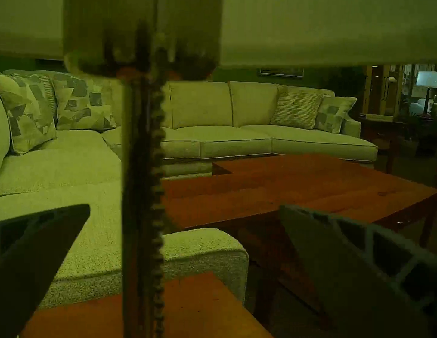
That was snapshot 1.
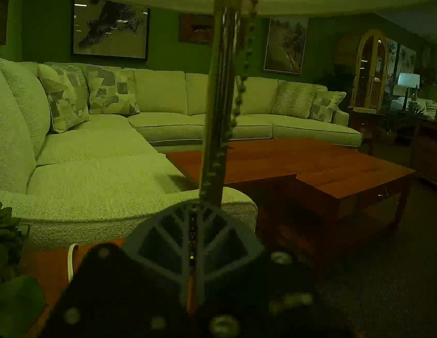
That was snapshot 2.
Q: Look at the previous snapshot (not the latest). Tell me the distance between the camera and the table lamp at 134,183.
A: about 3.4 inches
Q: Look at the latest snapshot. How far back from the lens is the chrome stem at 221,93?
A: about 4.3 inches
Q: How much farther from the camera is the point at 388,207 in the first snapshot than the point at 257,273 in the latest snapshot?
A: 48.0 inches
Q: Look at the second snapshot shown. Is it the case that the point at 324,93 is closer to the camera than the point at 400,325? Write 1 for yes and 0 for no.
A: 0
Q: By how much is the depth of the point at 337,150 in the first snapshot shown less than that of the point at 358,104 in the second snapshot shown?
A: 61.4 inches
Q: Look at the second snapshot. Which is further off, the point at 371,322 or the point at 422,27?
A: the point at 422,27
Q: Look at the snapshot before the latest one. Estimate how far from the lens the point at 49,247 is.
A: about 3.3 inches
